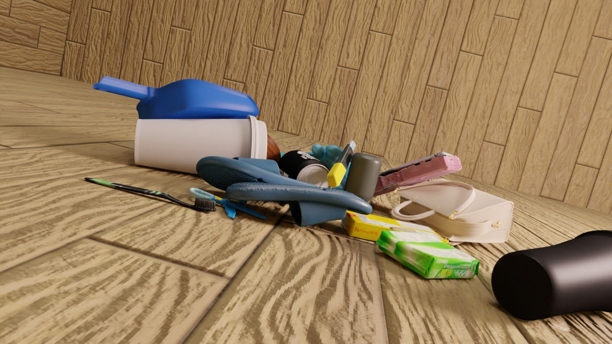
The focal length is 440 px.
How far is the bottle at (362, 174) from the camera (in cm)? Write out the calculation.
Edge pixels: (370, 154), (359, 197)
Physical size across the line of sight: about 8.7 cm
Size in the image = sqrt((370 - 359)^2 + (197 - 154)^2) = 44 px
Distance from the camera = focal length * physical size / size in the image = 440 * 8.7 / 44 = 87.0 cm
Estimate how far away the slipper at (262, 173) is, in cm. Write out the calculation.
Edge pixels: (209, 184), (311, 184)
Physical size across the line of sight: about 16.6 cm
Size in the image = 311 - 209 = 102 px
Distance from the camera = focal length * physical size / size in the image = 440 * 16.6 / 102 = 71.6 cm
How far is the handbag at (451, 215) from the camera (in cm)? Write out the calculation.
Edge pixels: (397, 190), (509, 235)
Physical size across the line of sight: about 22.6 cm
Size in the image = sqrt((509 - 397)^2 + (235 - 190)^2) = 121 px
Distance from the camera = focal length * physical size / size in the image = 440 * 22.6 / 121 = 82.2 cm
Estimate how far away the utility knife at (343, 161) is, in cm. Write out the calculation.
Edge pixels: (353, 140), (330, 187)
Physical size across the line of sight: about 10.2 cm
Size in the image = sqrt((353 - 330)^2 + (187 - 140)^2) = 52 px
Distance from the camera = focal length * physical size / size in the image = 440 * 10.2 / 52 = 86.3 cm
